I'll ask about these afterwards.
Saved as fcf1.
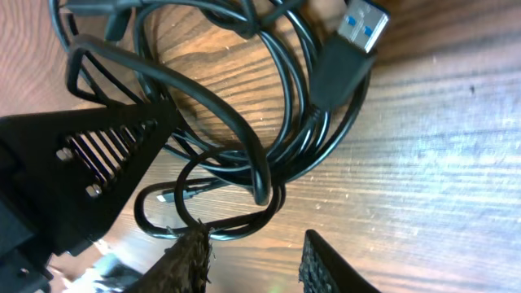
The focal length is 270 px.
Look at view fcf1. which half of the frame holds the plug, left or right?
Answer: right
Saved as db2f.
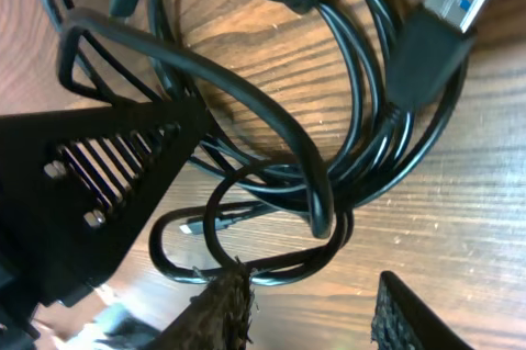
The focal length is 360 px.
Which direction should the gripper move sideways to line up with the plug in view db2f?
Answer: right
